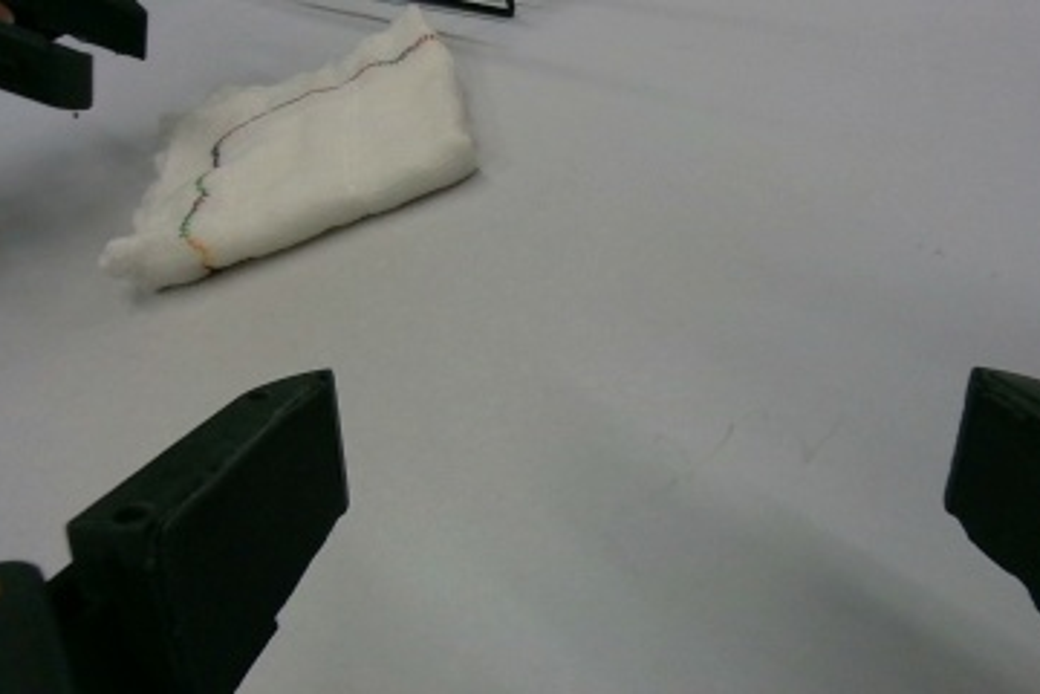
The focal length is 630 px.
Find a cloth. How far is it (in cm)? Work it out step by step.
Position in the image: (299, 154)
Edges: (138, 226), (457, 84)
Apparent size = sqrt((457 - 138)^2 + (226 - 84)^2) = 349 px
Actual size ≈ 13.9 cm
Depth = focal length * actual size / apparent size = 630 * 13.9 / 349 = 25.1 cm
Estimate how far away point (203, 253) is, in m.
0.226
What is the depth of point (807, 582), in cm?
12.5
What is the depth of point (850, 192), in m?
0.194
